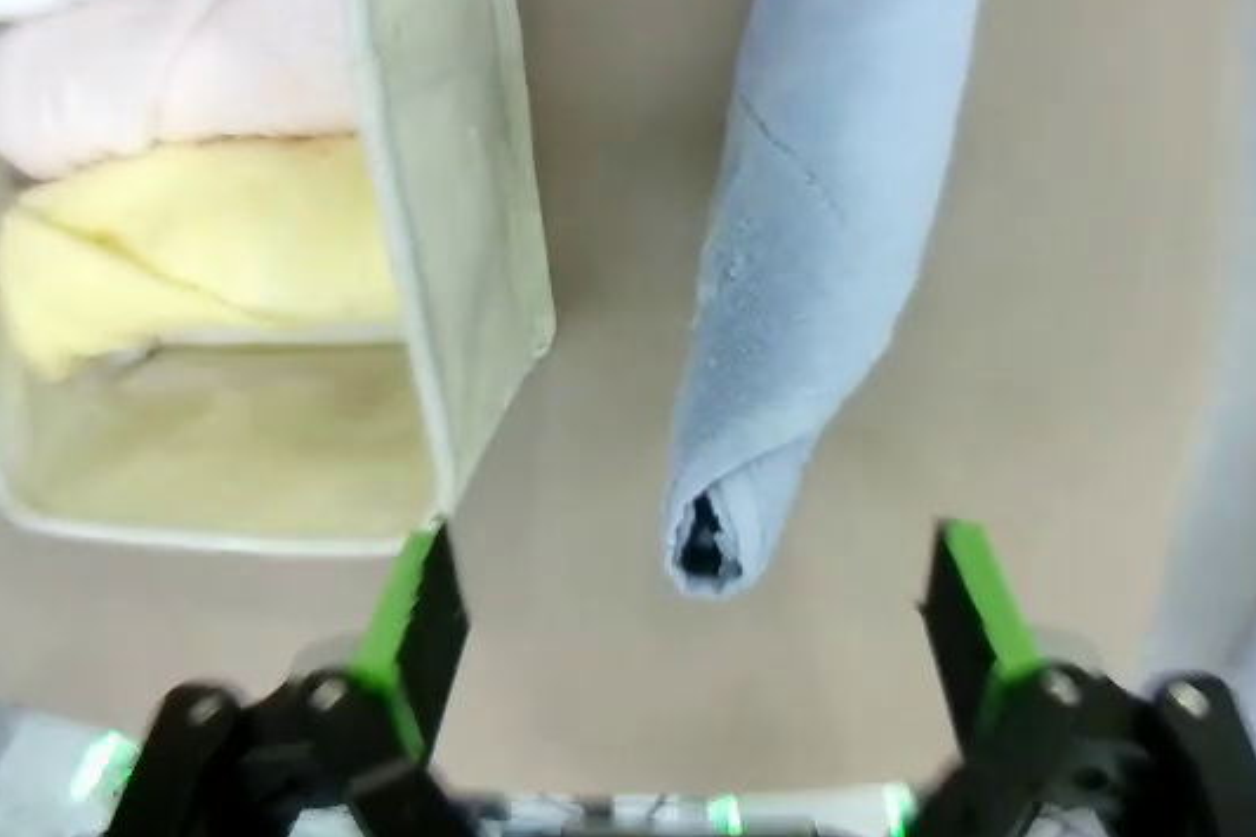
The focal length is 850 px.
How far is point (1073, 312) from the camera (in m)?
0.366
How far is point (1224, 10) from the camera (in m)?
0.309
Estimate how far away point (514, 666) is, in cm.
45.6
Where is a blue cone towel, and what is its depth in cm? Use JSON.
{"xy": [828, 199], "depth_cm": 21.8}
